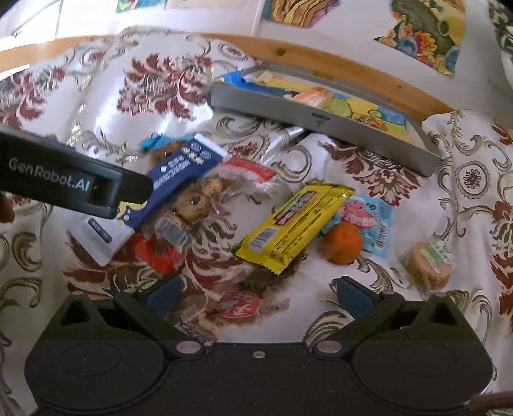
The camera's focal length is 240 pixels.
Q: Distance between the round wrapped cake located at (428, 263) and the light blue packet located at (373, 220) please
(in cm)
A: Roughly 7.4cm
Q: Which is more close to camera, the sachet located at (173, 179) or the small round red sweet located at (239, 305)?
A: The small round red sweet
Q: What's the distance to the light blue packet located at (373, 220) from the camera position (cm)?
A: Roughly 22.7cm
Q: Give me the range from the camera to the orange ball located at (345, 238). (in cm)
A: Roughly 19.4cm
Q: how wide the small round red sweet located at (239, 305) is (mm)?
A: Roughly 27mm
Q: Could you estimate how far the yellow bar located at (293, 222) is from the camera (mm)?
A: Roughly 190mm
